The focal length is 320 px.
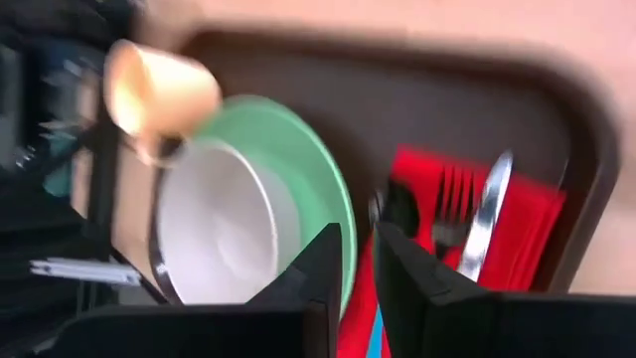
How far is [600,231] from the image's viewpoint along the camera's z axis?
187 millimetres

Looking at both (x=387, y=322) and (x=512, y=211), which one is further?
(x=512, y=211)

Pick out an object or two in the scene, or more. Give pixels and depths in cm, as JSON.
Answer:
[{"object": "spoon", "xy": [397, 211], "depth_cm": 24.0}, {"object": "knife", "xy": [489, 214], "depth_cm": 21.0}, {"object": "fork", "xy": [452, 199], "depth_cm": 22.7}]

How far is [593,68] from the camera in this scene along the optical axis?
0.19 meters

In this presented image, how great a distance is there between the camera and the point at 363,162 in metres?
0.28

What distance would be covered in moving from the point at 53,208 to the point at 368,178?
606mm

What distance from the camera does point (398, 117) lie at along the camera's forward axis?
0.830 ft

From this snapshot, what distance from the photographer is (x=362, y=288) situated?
0.27 meters

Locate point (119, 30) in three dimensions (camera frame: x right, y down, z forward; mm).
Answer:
(-306, -223, 476)

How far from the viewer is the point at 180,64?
336 millimetres

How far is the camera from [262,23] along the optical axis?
0.34 meters

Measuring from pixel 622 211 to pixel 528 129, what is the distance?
6.7cm

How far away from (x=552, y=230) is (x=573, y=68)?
0.326 feet

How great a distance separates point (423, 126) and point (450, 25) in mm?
74

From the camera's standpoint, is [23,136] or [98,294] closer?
[98,294]

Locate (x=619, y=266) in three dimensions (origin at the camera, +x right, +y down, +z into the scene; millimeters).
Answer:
(169, 50, 183)

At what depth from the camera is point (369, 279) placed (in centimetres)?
26.9

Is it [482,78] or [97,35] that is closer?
[482,78]
